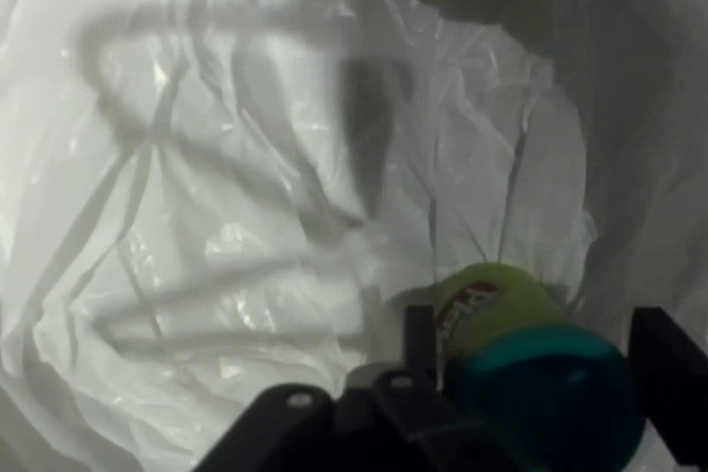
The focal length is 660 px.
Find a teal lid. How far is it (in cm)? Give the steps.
Position in the image: (543, 383)
Edge pixels: (496, 339), (626, 464)
Span in pixels = sqrt((626 - 496)^2 + (464 - 339)^2) = 180 px
Physical span ≈ 4.0 cm
Depth = focal length * physical span / span in pixels = 660 * 4.0 / 180 = 14.7 cm
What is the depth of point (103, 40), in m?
0.162
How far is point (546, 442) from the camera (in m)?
0.140
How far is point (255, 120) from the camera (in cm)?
17.4
